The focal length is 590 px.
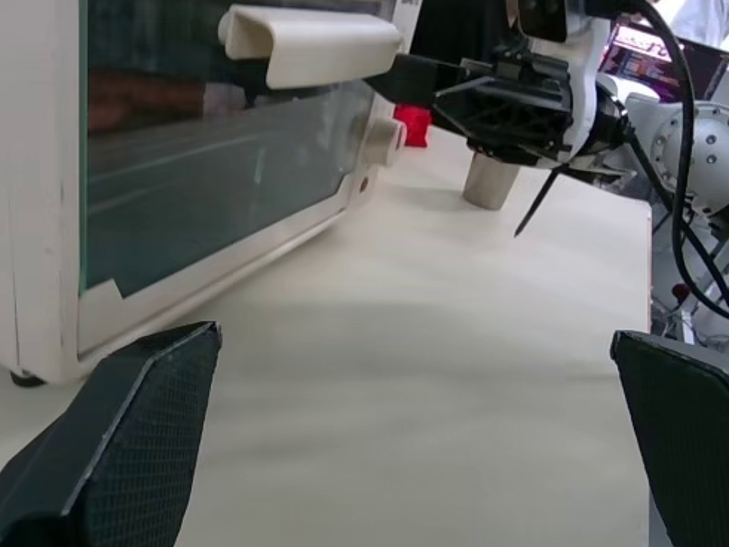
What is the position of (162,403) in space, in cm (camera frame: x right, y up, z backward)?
(-2.6, -1.7, -7.5)

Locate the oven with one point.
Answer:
[125,159]

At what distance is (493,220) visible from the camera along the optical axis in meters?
0.556

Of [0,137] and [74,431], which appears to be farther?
[0,137]

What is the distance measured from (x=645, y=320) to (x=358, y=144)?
25.1 centimetres

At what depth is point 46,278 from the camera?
202 millimetres

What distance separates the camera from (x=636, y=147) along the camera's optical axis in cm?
35.1

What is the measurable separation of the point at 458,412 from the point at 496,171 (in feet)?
1.077

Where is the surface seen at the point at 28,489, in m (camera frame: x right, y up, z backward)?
(-0.034, -0.022, -0.058)

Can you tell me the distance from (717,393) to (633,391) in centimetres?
2.1

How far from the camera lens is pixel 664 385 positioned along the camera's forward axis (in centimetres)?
8.5

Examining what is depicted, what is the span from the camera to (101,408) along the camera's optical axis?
0.068 m

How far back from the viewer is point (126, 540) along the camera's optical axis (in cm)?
6.5

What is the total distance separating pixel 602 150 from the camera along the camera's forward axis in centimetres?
35.6

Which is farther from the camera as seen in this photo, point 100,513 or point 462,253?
point 462,253

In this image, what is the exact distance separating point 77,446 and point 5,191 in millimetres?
164

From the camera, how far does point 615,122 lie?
344mm

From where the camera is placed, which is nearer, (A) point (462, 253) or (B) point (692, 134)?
(B) point (692, 134)
